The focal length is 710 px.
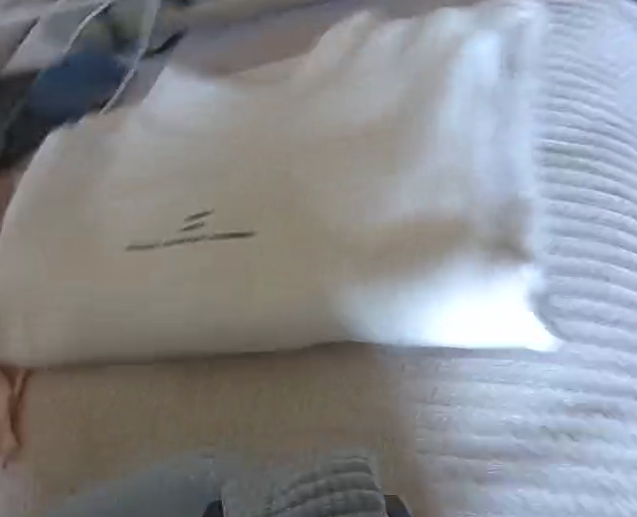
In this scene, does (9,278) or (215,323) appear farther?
(9,278)

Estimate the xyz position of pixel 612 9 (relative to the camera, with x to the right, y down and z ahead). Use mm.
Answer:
(175, -154, 383)

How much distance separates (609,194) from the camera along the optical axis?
0.30 meters

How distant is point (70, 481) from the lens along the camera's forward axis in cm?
32.5

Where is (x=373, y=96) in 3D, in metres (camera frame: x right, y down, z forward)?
(0.026, -0.078, 0.331)

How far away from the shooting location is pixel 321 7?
0.51 meters

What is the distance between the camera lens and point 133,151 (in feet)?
1.32

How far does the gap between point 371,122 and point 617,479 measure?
188 mm

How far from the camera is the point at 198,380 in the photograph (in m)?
0.32

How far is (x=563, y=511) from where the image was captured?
226 mm

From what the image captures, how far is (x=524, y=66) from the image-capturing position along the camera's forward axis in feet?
1.07

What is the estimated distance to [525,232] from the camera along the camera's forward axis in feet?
0.91

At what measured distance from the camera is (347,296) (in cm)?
27.3

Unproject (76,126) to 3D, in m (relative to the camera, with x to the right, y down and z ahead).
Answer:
(-0.157, -0.089, 0.440)

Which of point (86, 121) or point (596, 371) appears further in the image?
point (86, 121)

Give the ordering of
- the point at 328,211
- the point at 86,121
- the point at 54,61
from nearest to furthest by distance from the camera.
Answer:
the point at 328,211
the point at 86,121
the point at 54,61

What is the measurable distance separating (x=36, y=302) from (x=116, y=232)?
0.192ft

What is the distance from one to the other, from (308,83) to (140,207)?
0.357 ft

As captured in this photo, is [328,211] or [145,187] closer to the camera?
[328,211]

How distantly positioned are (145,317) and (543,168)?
0.646 ft

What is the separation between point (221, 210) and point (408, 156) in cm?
9.2

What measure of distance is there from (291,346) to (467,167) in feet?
0.35

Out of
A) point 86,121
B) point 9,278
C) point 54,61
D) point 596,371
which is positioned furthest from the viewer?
point 54,61
